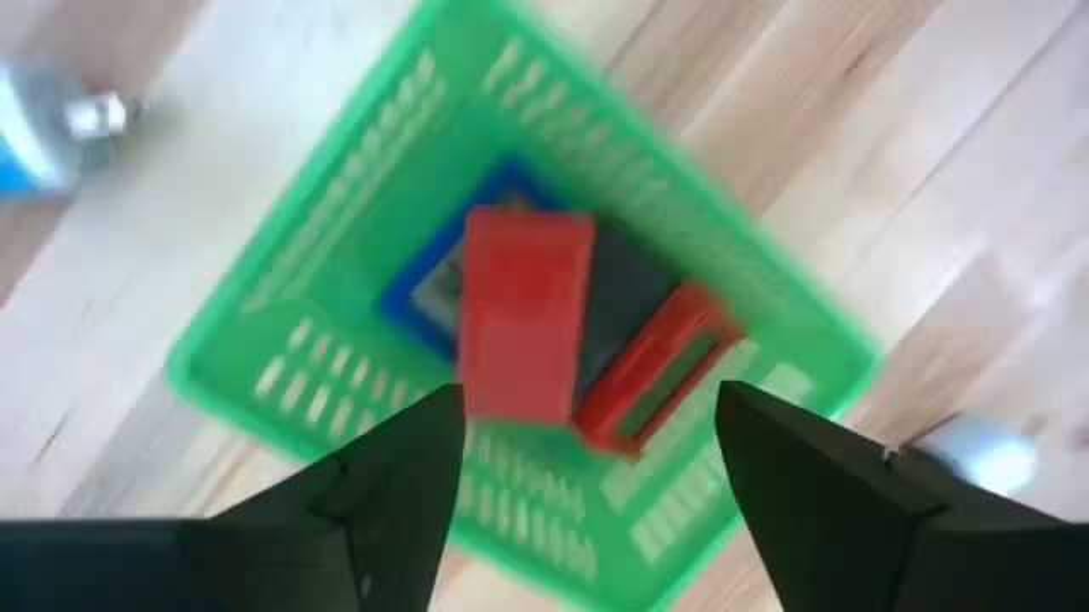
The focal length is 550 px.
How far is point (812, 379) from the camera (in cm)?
16.8
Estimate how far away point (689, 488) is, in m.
0.18
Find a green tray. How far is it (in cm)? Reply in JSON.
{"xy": [293, 362], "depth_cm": 15.0}
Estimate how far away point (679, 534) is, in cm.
17.4
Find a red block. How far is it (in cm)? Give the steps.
Location: (528, 247)
Opposite edges: (515, 419), (531, 214)
Apparent span = √((531 − 515)² + (419 − 214)²) = 206 px
Real span ≈ 6.4 cm
Depth = focal length × real span / apparent span = 550 × 6.4 / 206 = 17.1 cm
